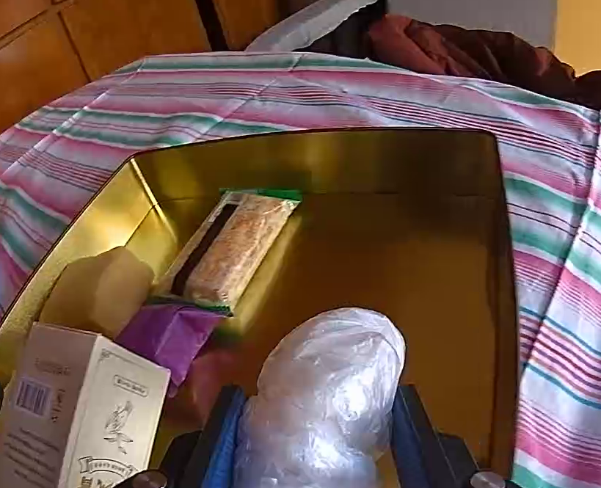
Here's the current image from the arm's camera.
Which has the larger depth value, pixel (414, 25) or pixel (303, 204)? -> pixel (414, 25)
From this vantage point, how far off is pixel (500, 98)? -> 36.7 centimetres
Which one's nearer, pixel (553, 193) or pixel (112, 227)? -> pixel (553, 193)
